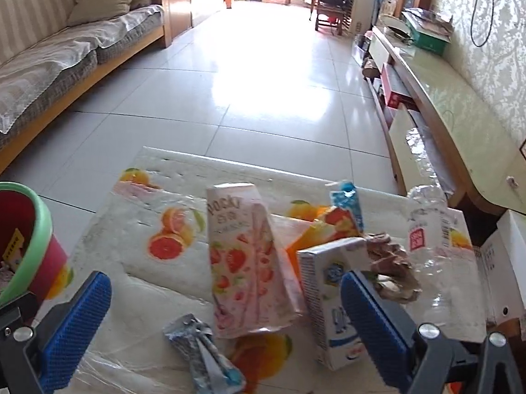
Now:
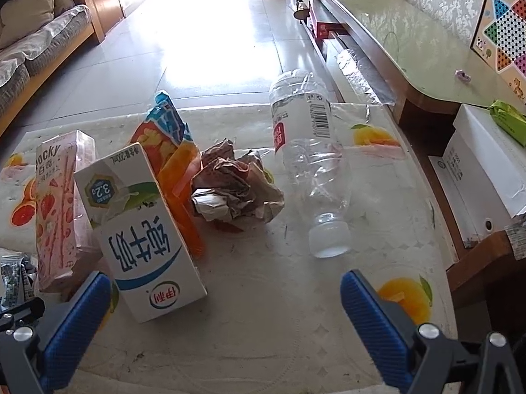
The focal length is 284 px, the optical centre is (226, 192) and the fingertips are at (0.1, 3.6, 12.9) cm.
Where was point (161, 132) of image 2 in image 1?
[353, 220]
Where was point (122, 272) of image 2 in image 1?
[335, 334]
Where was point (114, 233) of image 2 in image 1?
[337, 306]
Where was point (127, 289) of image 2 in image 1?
[335, 346]
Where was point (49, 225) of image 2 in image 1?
[241, 281]
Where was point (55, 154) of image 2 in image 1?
[239, 207]
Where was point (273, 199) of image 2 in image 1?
[415, 287]
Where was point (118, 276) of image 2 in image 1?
[331, 337]
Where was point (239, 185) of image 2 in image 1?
[400, 274]
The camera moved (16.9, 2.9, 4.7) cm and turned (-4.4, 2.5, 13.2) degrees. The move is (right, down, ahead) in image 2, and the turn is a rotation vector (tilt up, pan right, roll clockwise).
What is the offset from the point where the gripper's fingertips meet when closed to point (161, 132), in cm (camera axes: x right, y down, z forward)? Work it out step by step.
Match in image 1: (353, 220)
Lens distortion: too large to triangulate
Depth by eye ≈ 22.2 cm
Right of the camera ≈ -5.3 cm
Down from the camera ≈ -4.9 cm
From the fingertips = (right, down, depth) − fingertips = (-5.3, -4.9, 22.2) − (0.1, 3.6, 12.9) = (-5.4, -8.5, 9.3) cm
Between the fingers? no
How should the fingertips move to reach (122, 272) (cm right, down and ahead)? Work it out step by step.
Match in image 1: (335, 334)
Lens distortion: too large to triangulate
Depth by eye ≈ 16.5 cm
Right of the camera ≈ -6.6 cm
Down from the camera ≈ 5.0 cm
From the fingertips = (right, down, depth) − fingertips = (-6.6, 5.0, 16.5) − (0.1, 3.6, 12.9) = (-6.7, 1.4, 3.6) cm
Between the fingers? no
